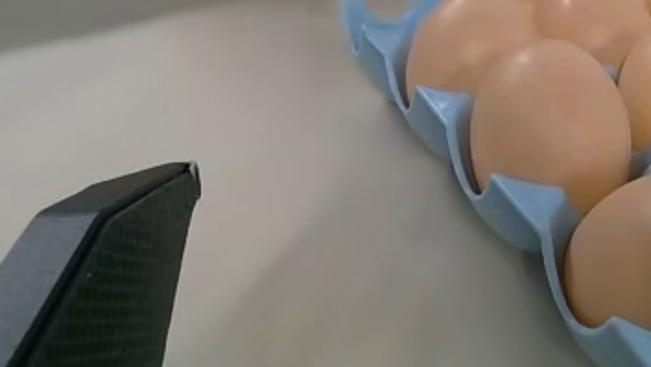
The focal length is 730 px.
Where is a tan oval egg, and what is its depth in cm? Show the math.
Position in the image: (548, 124)
Opposite edges: (475, 102), (629, 140)
Size in pixels = sqrt((629 - 475)^2 + (140 - 102)^2) = 159 px
Real size: about 4.0 cm
Distance = focal length * real size / size in pixels = 730 * 4.0 / 159 = 18.4 cm
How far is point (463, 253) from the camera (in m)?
0.197
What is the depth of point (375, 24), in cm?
25.5
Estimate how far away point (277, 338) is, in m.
0.165
